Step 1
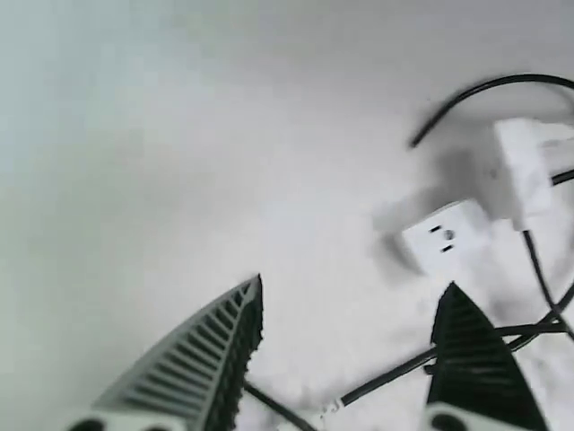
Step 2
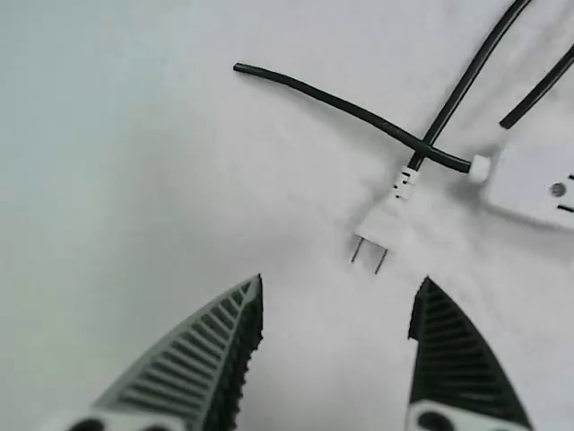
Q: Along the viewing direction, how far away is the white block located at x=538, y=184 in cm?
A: about 17.2 centimetres
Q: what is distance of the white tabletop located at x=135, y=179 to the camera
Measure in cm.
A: about 27.6 centimetres
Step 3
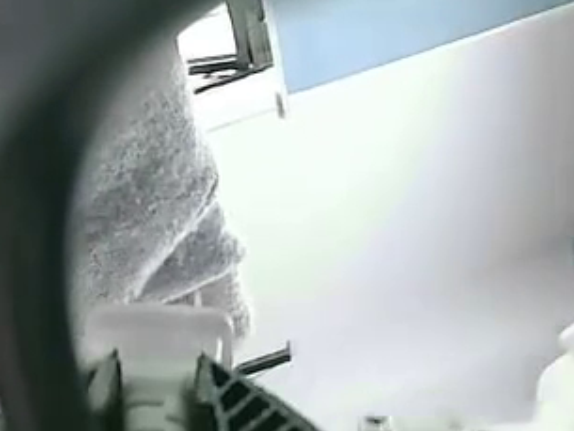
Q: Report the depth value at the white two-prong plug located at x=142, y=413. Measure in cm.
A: about 12.0 centimetres
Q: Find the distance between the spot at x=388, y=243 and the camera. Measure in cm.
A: about 327.9 centimetres
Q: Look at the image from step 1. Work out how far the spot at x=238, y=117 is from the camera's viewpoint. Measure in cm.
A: about 28.8 centimetres
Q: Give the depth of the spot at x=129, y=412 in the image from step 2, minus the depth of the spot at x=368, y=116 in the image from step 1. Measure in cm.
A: -19.9 centimetres
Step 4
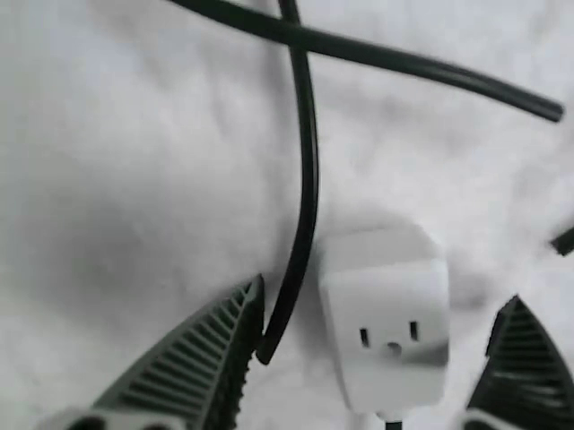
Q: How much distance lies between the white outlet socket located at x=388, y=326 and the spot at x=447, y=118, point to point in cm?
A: about 5.3 centimetres
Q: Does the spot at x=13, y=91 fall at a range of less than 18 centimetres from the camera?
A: yes
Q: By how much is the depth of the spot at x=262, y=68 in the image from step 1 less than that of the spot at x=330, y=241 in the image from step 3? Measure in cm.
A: 288.3 centimetres
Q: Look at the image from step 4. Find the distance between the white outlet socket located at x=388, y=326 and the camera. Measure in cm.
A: about 9.8 centimetres
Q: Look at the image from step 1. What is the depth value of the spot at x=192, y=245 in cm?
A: about 27.9 centimetres
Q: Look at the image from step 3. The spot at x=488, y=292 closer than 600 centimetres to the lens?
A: yes
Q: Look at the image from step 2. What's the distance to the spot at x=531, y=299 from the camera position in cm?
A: about 18.9 centimetres
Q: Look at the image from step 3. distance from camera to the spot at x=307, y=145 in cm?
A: about 292.1 centimetres
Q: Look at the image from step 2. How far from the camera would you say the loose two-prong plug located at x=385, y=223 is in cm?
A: about 21.1 centimetres
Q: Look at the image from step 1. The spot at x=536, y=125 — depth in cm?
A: about 25.6 centimetres
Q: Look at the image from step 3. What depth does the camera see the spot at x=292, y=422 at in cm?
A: about 11.1 centimetres
